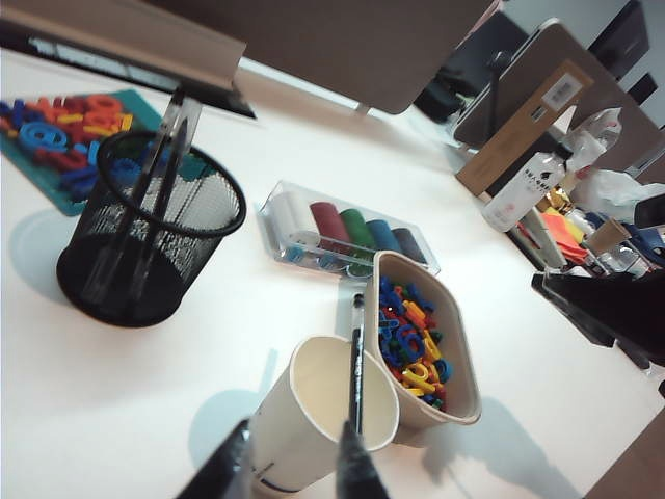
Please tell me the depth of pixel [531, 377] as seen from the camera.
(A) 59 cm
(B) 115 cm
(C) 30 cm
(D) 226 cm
A
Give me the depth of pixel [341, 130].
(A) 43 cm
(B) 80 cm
B
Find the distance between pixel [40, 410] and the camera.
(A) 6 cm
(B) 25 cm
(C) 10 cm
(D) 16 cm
B
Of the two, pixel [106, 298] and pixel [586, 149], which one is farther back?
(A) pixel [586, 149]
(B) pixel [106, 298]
A
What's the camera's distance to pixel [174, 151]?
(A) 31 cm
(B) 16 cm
A
